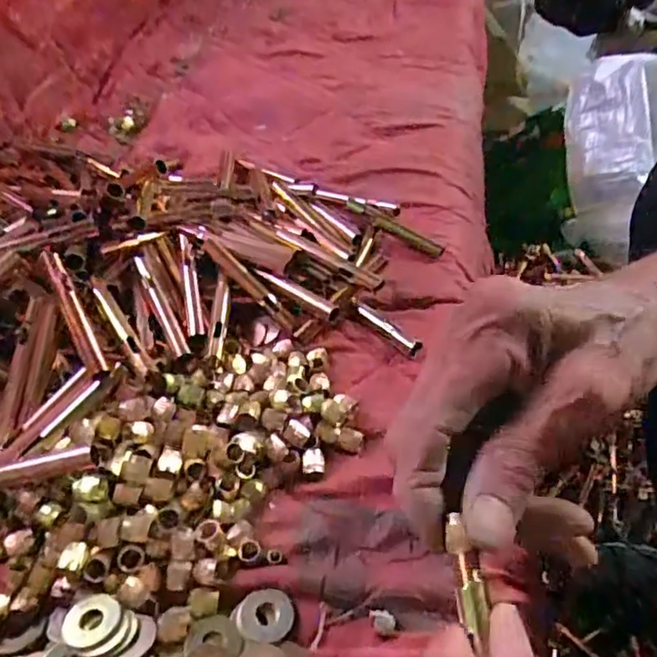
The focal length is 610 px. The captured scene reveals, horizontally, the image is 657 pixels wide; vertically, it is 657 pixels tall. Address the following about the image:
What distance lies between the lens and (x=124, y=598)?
0.898 ft

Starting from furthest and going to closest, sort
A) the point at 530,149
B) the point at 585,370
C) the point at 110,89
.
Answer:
the point at 530,149, the point at 110,89, the point at 585,370

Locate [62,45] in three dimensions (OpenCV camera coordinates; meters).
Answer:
(-0.328, -0.349, 0.749)

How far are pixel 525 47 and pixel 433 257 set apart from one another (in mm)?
1536

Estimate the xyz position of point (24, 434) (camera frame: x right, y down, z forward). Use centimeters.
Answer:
(-16.1, 5.6, 32.2)

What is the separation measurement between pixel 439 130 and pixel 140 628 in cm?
47.5

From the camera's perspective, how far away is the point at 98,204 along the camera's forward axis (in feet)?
1.320

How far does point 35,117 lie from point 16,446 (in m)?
0.469

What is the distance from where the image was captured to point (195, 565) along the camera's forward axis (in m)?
0.286

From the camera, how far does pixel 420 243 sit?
448 millimetres

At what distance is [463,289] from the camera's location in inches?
16.96

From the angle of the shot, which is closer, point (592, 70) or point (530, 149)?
point (592, 70)

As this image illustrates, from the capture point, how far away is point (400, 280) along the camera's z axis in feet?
1.410

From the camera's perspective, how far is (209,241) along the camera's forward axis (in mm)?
402

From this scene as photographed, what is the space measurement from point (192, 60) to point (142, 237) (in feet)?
1.269

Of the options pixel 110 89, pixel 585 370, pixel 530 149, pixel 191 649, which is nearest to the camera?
pixel 585 370

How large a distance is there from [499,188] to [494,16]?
81.1cm

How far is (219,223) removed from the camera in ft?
1.402

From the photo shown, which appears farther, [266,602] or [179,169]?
[179,169]

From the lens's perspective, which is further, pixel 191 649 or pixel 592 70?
pixel 592 70

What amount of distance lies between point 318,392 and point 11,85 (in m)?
0.590

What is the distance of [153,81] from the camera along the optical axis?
676 mm

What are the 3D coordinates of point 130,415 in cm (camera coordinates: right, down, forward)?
(-10.6, 4.6, 32.4)
